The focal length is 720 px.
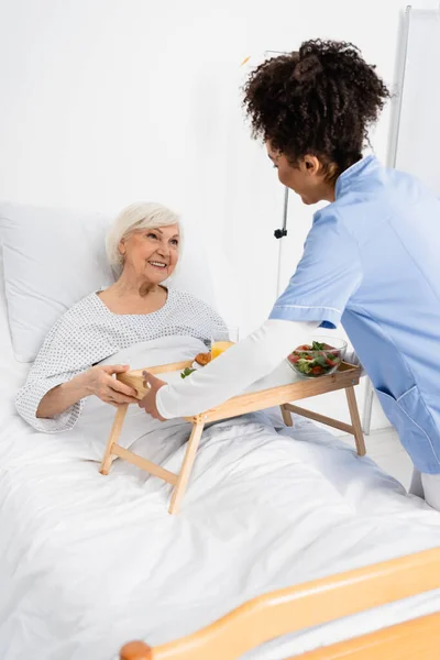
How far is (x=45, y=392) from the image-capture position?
1.88m

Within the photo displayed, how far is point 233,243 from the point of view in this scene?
295 cm

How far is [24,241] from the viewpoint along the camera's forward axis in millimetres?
2252

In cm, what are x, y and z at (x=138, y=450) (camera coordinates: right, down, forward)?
(-21, 30, 180)

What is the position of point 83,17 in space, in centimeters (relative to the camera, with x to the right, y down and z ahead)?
(-47, -107, 245)

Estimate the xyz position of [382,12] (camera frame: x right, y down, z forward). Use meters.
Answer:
(0.69, -1.35, 3.06)

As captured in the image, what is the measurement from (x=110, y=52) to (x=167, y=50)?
0.73 ft

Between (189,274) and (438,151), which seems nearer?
(189,274)

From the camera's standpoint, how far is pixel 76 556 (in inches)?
52.6

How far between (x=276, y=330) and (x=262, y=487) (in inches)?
14.8

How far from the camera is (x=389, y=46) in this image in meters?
3.13

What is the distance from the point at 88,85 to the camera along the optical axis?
2512mm

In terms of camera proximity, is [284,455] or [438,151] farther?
[438,151]

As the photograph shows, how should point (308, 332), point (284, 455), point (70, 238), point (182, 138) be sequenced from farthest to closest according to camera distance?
point (182, 138), point (70, 238), point (284, 455), point (308, 332)

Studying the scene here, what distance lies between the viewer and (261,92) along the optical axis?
143cm

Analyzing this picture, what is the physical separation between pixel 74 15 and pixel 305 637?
2155mm

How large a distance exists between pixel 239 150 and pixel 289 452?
1.54m

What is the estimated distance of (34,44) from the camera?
2393mm

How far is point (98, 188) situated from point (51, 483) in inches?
51.0

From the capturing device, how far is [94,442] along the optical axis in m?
1.86

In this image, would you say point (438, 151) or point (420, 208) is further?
point (438, 151)

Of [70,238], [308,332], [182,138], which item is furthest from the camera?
[182,138]

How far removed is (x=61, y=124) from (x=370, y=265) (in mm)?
1548
